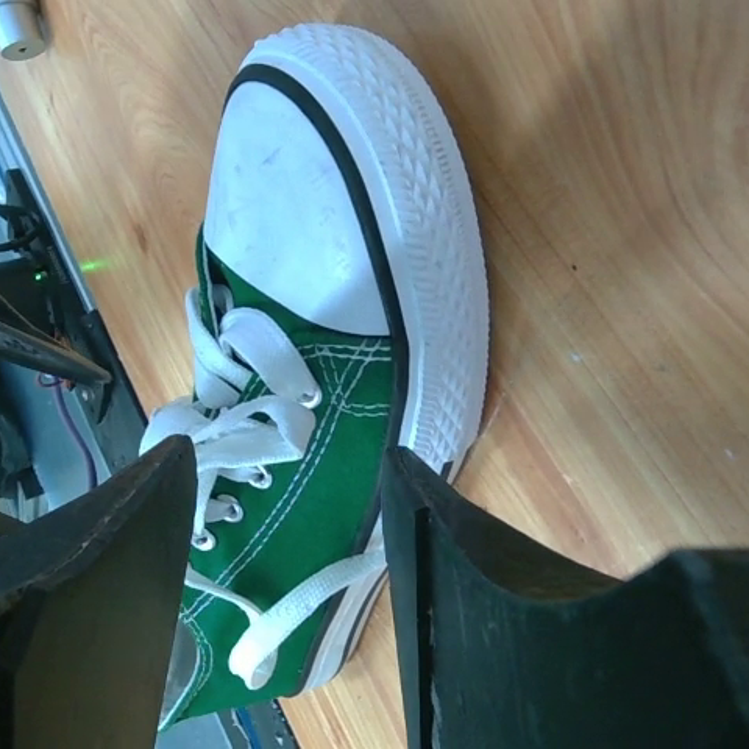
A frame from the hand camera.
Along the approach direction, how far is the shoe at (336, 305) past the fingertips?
25 millimeters

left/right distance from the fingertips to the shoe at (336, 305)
right: 11 millimeters

